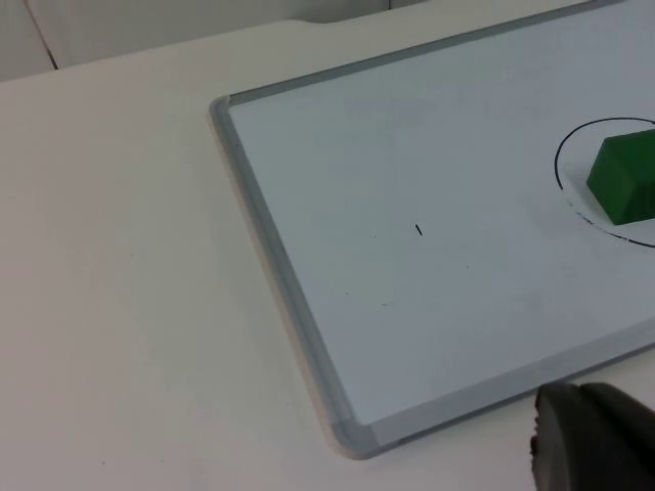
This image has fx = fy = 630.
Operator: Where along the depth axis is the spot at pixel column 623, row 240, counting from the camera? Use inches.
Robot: It's about 19.4 inches away.
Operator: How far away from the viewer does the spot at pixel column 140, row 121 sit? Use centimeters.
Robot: Roughly 62.7 centimeters from the viewpoint.
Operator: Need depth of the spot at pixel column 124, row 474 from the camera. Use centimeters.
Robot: It's 39.6 centimeters away.
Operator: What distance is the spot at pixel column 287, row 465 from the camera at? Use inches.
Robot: The spot at pixel column 287, row 465 sits about 15.5 inches away.
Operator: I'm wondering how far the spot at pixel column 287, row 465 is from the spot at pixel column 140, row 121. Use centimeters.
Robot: The distance is about 38.8 centimeters.
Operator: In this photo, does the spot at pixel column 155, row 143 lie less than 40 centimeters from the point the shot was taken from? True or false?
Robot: false
